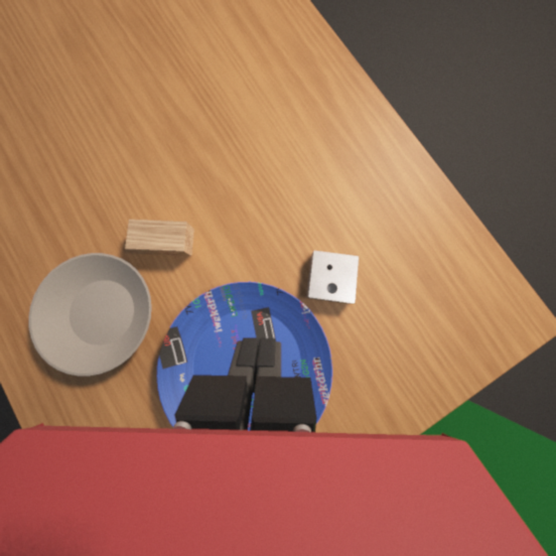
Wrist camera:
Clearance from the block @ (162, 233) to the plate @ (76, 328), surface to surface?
around 0.6 inches
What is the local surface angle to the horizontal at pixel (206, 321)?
around 28 degrees
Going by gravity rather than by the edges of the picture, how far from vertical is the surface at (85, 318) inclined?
around 90 degrees
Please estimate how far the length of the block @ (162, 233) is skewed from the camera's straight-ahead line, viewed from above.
around 89 degrees
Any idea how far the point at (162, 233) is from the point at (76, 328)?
around 7.2 inches
